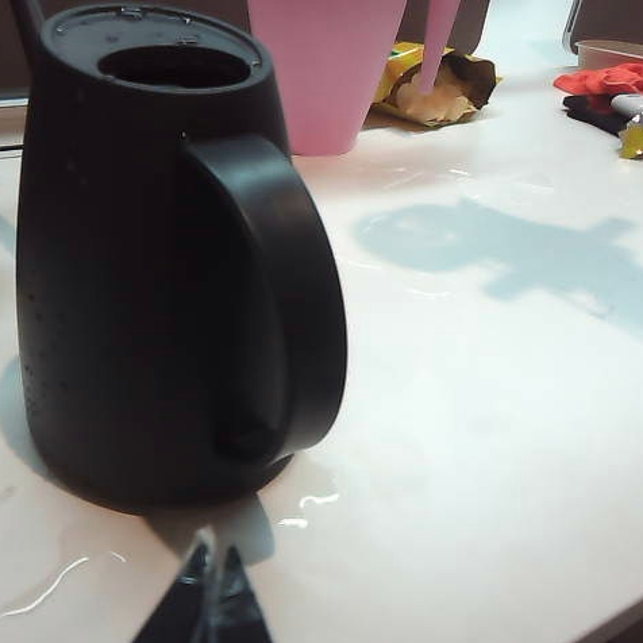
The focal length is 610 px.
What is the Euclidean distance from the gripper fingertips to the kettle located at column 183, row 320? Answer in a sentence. The kettle lies roughly 12.0 centimetres from the fingertips.
